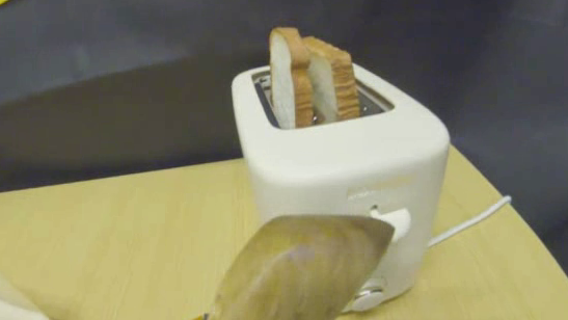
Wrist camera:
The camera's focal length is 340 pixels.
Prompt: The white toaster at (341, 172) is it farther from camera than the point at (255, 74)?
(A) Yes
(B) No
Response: B

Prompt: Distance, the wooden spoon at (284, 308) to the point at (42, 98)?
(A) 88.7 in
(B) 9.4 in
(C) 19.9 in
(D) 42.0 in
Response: C

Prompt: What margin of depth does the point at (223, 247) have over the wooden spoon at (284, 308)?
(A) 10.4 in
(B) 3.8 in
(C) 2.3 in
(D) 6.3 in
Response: A

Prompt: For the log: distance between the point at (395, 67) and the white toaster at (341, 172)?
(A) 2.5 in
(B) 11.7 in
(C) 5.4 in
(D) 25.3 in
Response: B

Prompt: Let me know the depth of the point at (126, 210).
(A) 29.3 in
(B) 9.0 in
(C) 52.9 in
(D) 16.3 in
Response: D

